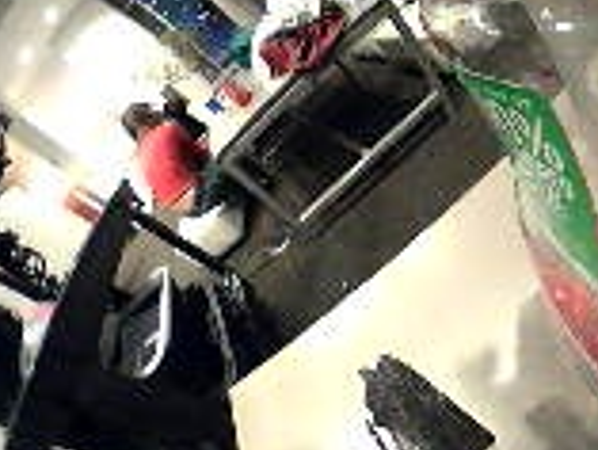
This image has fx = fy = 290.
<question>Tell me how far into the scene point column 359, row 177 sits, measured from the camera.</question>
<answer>149.9 centimetres</answer>
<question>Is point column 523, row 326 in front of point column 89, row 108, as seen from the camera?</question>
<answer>yes</answer>
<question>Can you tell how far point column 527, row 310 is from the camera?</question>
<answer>16.9 centimetres</answer>
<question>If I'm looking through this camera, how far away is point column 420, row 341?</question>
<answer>20.9 centimetres</answer>
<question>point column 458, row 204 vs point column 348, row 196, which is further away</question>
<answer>point column 348, row 196</answer>
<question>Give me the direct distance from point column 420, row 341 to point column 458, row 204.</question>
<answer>13.7 centimetres</answer>
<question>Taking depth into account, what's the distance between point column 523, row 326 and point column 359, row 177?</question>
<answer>138.0 centimetres</answer>
